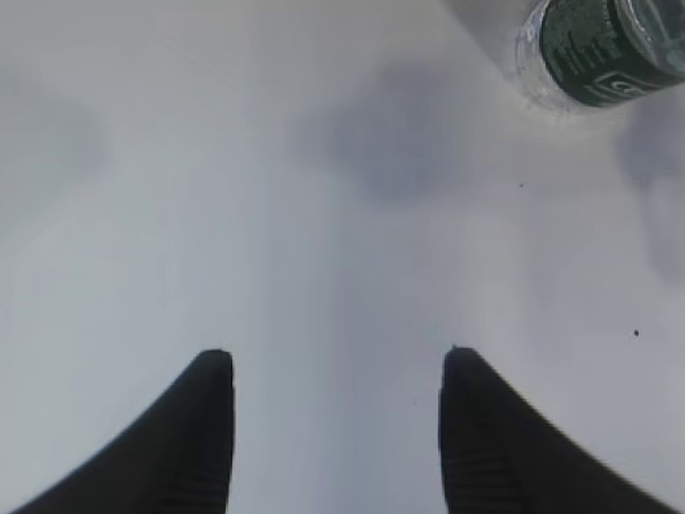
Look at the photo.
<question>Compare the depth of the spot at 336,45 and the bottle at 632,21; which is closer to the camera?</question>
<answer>bottle at 632,21</answer>
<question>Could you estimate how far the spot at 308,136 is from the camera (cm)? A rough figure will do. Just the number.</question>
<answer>30</answer>
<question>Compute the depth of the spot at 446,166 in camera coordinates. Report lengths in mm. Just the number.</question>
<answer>314</answer>
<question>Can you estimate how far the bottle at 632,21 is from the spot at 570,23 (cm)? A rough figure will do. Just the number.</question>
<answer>4</answer>
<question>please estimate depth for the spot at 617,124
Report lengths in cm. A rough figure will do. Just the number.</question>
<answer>33</answer>
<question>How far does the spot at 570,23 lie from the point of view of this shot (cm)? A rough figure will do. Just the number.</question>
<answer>27</answer>
